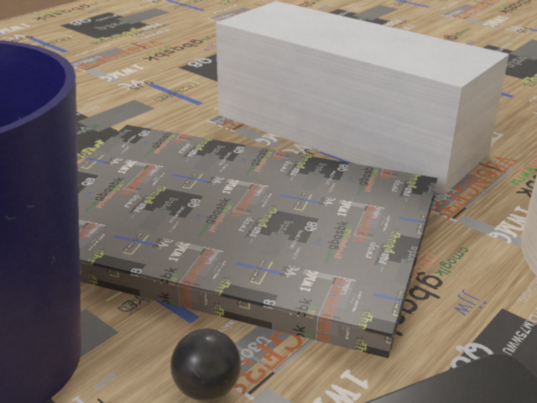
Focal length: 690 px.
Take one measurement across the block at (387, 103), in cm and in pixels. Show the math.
True size ≈ 17.6 cm
Endpoints: (217, 65), (494, 128)
Size in pixels = √((494 − 217)² + (128 − 65)²) = 284 px
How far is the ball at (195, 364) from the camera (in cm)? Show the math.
True size ≈ 2.5 cm
Endpoints: (170, 364), (241, 364)
Size in pixels = 241 − 170 = 71 px
Depth = focal length × true size / size in pixels = 690 × 2.5 / 71 = 24.3 cm
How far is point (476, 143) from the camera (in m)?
0.39
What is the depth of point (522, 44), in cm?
59.1
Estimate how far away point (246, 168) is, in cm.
37.7
